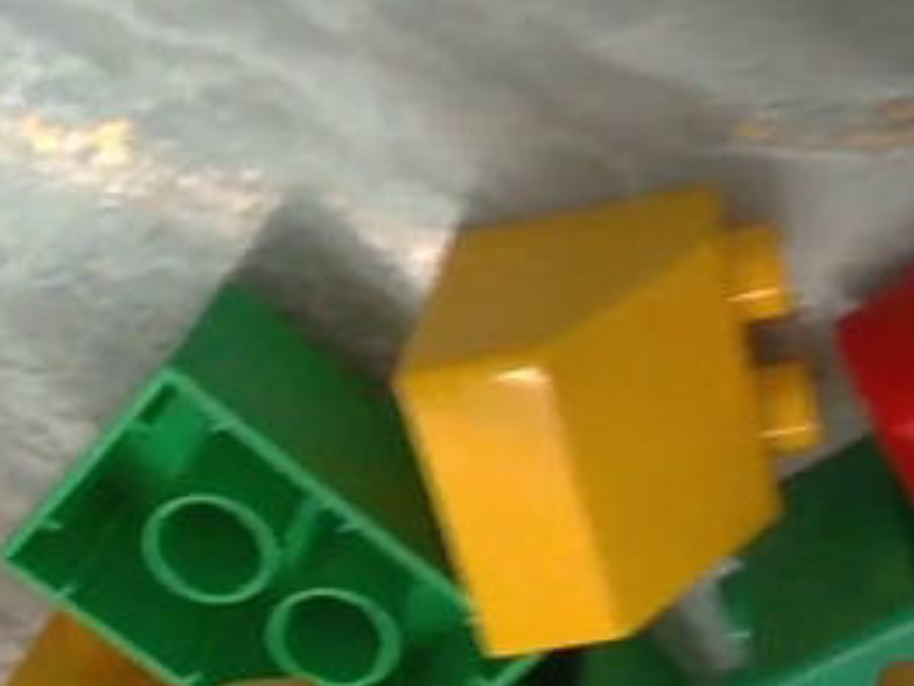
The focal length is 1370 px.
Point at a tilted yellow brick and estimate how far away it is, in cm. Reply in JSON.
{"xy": [583, 411], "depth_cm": 12.0}
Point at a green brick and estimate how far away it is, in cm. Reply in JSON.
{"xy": [239, 554], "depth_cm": 14.4}
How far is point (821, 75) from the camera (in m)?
0.137
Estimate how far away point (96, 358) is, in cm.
15.6
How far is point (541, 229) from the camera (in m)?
0.142
